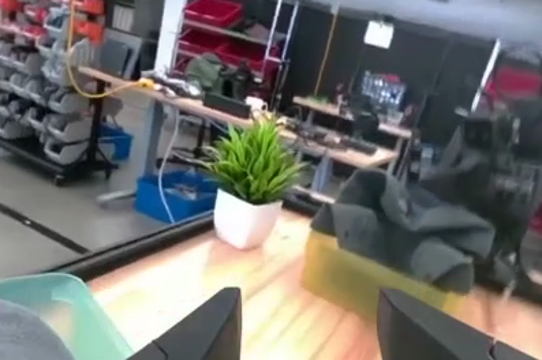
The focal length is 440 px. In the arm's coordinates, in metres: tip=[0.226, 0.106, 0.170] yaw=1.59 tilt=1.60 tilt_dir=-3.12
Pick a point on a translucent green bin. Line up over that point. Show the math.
Translucent green bin: at (53, 295)
Going straight down, the gripper lands: below the picture
Offset right in the picture ≈ -0.138 m
Offset up in the picture ≈ 0.185 m
Picture right, in the arm's axes = (cos(yaw), sin(yaw)) = (cos(1.59), sin(1.59)) = (-0.019, 1.000)
Picture up, in the arm's axes = (-sin(yaw), cos(yaw)) = (-1.000, -0.019)
Move = offset right × picture right + offset up × picture up = -0.138 × (-0.019, 1.000) + 0.185 × (-1.000, -0.019) = (-0.182, -0.142) m
New position = tip + move = (0.226, 0.106) + (-0.182, -0.142) = (0.044, -0.036) m
Length of the move = √((-0.182)² + (-0.142)²) = 0.231 m
Lined up before the move (within 0.02 m)? 0.231 ≥ 0.02, so no
